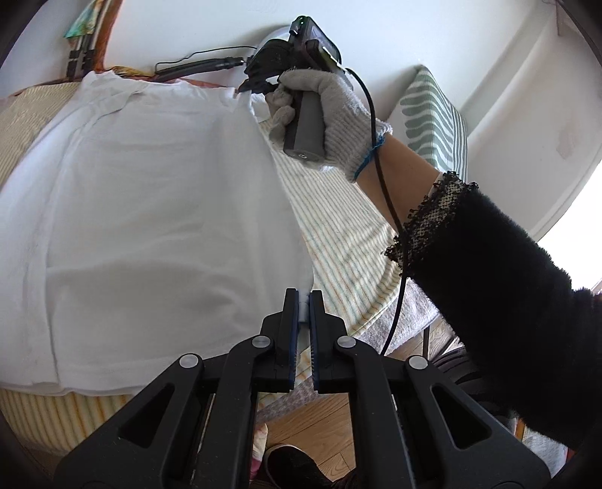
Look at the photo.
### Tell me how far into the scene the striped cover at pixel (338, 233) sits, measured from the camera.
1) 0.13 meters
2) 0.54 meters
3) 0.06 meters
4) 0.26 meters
4) 0.26 meters

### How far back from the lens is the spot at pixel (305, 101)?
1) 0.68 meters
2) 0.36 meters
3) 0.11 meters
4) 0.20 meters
4) 0.20 meters

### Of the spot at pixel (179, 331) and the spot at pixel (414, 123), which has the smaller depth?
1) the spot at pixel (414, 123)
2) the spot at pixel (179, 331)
2) the spot at pixel (179, 331)

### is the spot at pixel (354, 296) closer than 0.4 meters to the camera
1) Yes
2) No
1) Yes

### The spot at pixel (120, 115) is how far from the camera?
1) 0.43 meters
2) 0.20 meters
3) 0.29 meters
2) 0.20 meters

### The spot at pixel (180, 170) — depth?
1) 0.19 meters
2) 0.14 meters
1) 0.19 meters

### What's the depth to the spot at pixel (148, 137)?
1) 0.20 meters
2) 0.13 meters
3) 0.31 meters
1) 0.20 meters

